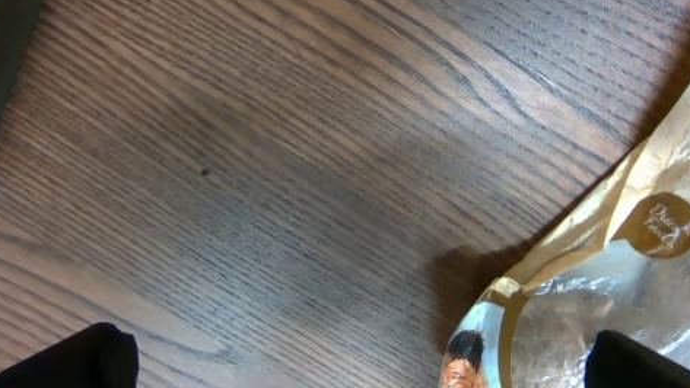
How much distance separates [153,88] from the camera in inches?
7.31

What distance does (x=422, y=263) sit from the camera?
193 millimetres

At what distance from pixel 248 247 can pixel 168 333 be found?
5.7 centimetres

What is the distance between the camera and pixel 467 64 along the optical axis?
0.568ft

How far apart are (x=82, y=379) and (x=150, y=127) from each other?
12.5 cm

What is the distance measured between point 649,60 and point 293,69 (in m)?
0.131

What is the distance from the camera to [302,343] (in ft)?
0.680

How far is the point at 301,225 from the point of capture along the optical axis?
194 mm

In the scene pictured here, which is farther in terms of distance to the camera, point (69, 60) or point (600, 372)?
point (69, 60)

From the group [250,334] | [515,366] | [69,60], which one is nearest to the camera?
[515,366]

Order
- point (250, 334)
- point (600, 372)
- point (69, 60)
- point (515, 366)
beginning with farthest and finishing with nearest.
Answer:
point (250, 334)
point (69, 60)
point (515, 366)
point (600, 372)

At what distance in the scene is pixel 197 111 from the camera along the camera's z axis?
7.34 inches

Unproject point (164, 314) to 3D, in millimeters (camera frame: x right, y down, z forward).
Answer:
(-79, 53, 210)

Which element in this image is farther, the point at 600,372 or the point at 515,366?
the point at 515,366

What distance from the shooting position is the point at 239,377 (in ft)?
0.703

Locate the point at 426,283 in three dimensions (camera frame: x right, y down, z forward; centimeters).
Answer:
(3.4, 3.7, 19.5)

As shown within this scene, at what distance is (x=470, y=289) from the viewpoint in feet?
0.637

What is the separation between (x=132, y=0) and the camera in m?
0.178

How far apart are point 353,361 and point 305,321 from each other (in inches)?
1.08

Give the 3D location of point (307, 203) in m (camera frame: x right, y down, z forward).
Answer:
(-0.015, 0.004, 0.191)

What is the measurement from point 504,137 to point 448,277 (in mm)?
61

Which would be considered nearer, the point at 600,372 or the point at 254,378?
the point at 600,372

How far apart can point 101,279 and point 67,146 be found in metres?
0.059
